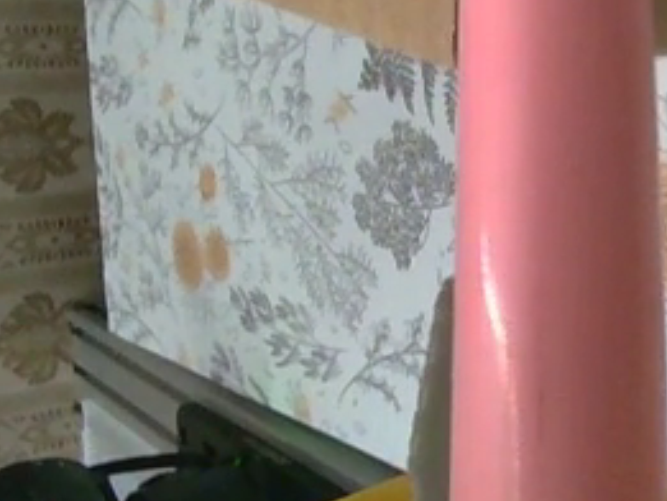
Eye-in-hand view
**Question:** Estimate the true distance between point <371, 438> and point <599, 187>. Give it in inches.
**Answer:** Roughly 16.0 inches.

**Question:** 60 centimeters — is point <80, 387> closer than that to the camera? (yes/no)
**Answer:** No.

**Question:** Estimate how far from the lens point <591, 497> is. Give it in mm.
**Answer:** Roughly 51 millimeters.

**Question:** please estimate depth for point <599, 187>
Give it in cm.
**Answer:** Roughly 5.2 centimeters.

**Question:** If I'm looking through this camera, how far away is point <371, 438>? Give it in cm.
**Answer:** Roughly 44.8 centimeters.

